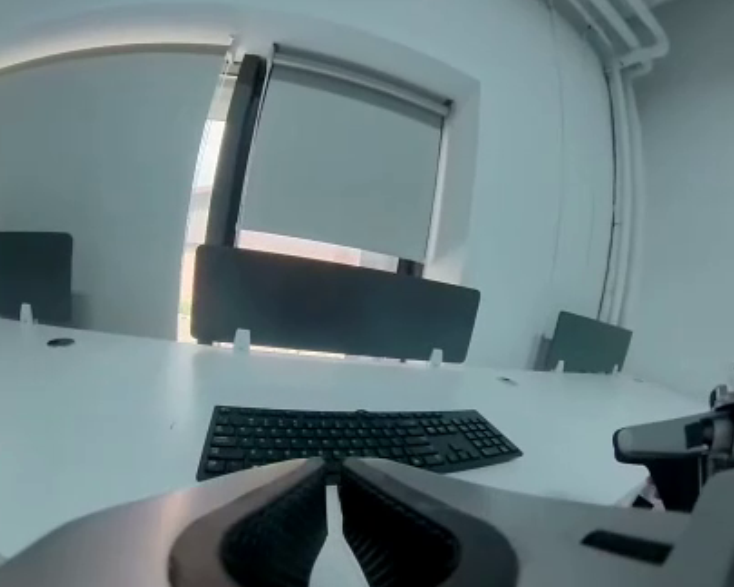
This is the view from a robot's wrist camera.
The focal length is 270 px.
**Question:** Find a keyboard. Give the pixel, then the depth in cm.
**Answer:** (354,439), 31.2 centimetres

